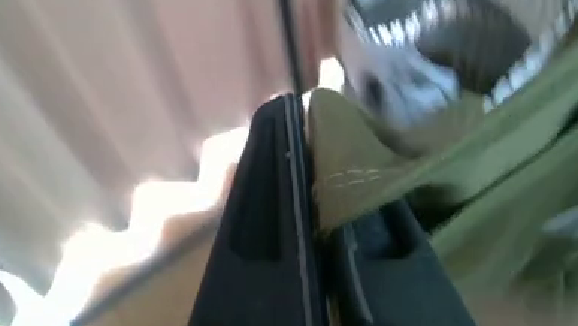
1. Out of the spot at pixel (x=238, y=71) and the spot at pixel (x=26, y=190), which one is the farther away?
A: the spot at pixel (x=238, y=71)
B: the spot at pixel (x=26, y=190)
A: the spot at pixel (x=238, y=71)
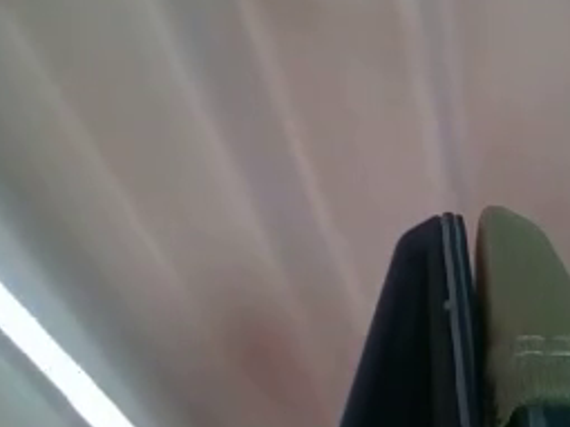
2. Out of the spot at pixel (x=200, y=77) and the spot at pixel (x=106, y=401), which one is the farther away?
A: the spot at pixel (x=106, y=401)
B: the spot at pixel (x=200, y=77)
A: the spot at pixel (x=106, y=401)
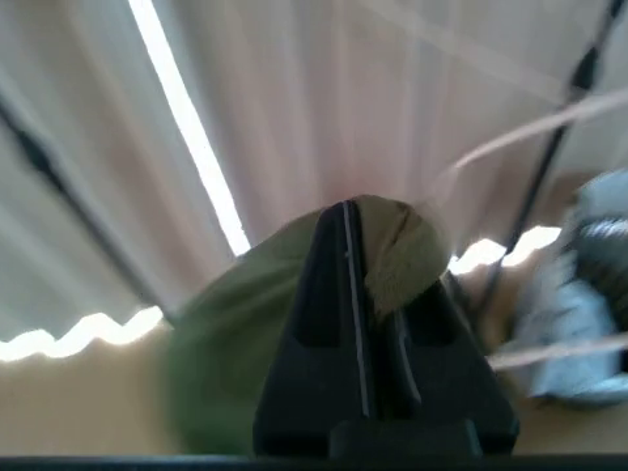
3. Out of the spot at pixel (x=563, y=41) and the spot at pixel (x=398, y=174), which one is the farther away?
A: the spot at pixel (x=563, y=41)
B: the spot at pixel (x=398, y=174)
B: the spot at pixel (x=398, y=174)
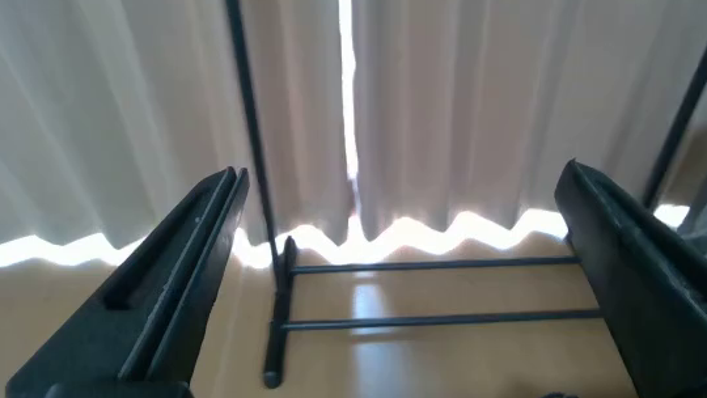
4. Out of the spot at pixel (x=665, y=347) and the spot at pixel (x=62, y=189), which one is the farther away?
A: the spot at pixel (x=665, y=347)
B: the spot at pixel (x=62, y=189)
B: the spot at pixel (x=62, y=189)
